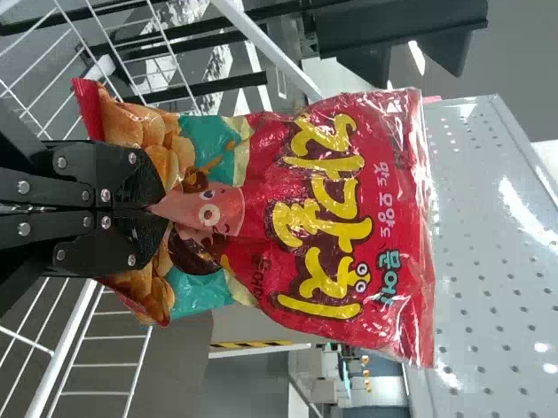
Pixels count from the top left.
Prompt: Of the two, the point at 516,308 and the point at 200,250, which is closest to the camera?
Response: The point at 200,250

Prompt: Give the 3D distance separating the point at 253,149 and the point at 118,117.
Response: 75 mm

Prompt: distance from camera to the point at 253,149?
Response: 181 mm

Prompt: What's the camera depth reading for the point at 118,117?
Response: 187 mm

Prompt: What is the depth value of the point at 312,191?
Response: 174 mm

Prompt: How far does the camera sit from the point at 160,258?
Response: 183 mm

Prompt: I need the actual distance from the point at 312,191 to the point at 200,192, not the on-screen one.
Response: 54 mm

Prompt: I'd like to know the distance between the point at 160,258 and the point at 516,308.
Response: 298 mm

